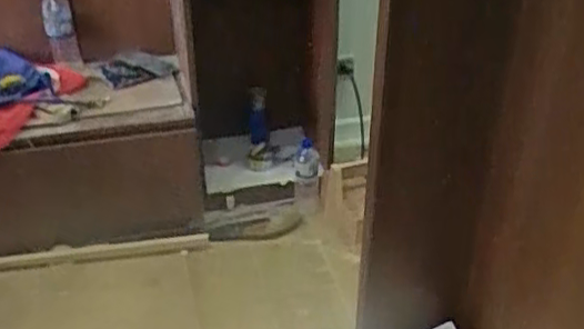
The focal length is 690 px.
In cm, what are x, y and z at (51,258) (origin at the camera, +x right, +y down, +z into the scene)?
(-58.6, 23.0, 172.0)

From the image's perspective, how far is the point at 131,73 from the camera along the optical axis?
175.6 cm

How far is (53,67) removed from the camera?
1.790 meters

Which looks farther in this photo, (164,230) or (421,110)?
(164,230)

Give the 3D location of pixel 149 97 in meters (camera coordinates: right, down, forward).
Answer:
(-0.344, -0.162, 1.698)

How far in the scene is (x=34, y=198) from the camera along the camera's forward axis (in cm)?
170.1

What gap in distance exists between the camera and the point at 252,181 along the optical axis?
1.993 m

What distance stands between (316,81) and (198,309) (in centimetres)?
67.4

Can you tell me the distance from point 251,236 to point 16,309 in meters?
0.617

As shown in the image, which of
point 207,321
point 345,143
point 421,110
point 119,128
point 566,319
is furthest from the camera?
point 345,143

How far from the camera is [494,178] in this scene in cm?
51.3

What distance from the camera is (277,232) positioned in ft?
6.321

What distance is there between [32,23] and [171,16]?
0.364 meters

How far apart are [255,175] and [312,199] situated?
0.179 m

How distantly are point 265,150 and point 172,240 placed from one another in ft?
1.206

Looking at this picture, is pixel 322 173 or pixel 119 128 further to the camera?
pixel 322 173

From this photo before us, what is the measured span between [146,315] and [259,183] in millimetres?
488

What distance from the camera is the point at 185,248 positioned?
6.067 feet

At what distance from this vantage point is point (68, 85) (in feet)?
5.869

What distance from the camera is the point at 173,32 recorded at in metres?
1.760

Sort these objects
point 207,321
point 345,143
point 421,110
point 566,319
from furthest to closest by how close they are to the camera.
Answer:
point 345,143
point 207,321
point 566,319
point 421,110

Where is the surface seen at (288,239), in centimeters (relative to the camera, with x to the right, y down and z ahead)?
(-1.1, 22.3, 204.3)
